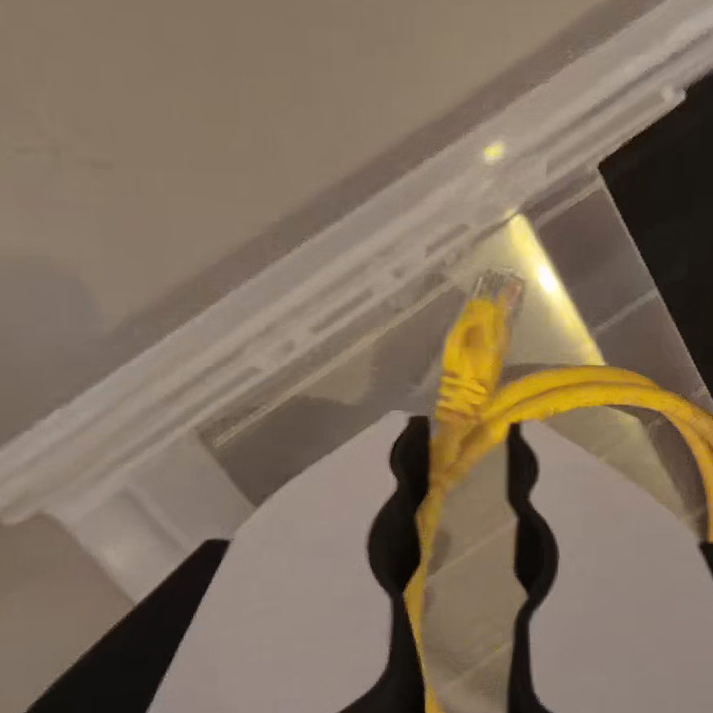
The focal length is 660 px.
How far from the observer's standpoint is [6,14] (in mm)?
179

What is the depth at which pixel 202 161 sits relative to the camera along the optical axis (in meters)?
0.18

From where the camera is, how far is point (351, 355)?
0.19m

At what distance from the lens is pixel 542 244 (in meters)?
0.18
